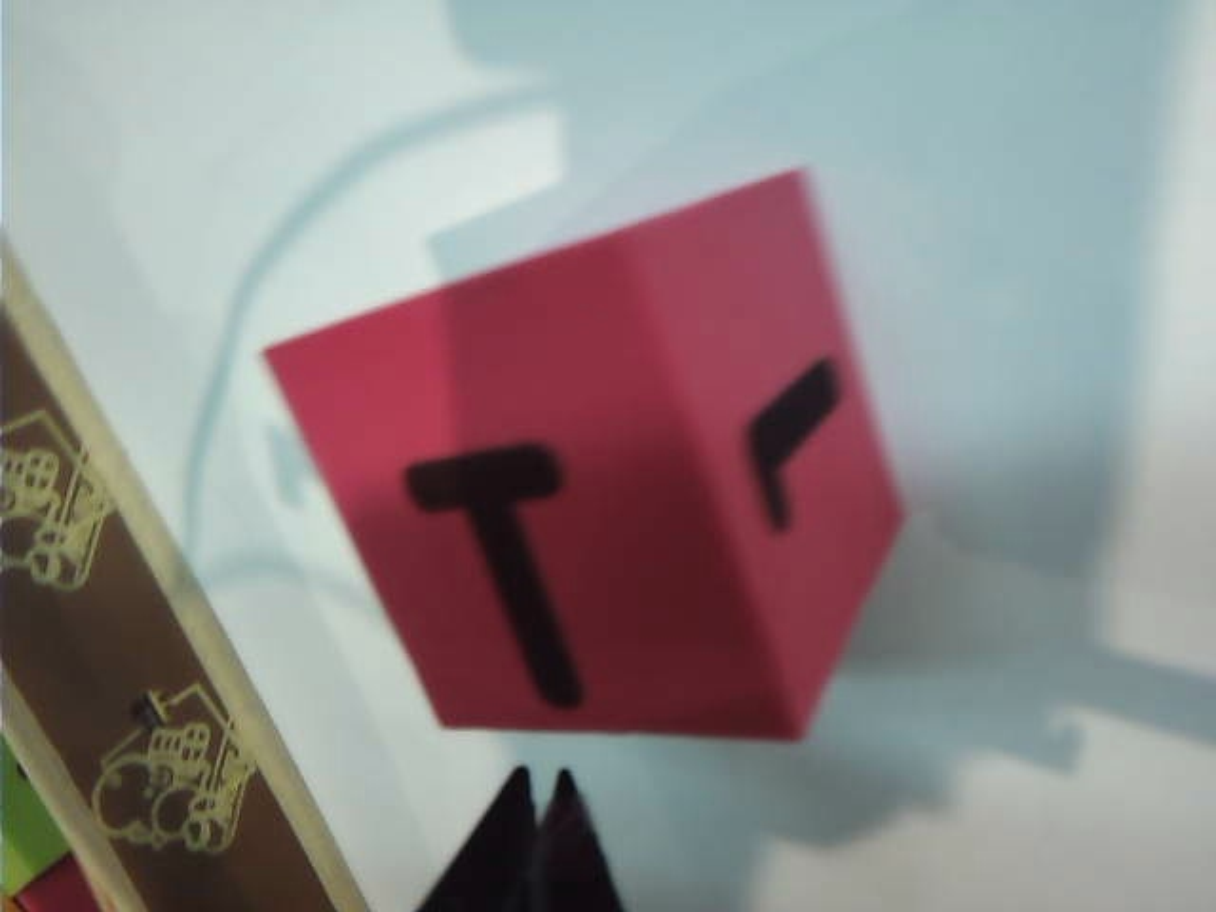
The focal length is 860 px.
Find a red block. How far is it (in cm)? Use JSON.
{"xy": [597, 455], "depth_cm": 7.9}
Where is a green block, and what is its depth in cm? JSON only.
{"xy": [31, 836], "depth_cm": 20.2}
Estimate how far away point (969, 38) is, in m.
0.097
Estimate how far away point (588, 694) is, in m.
0.091
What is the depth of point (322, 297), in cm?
15.9
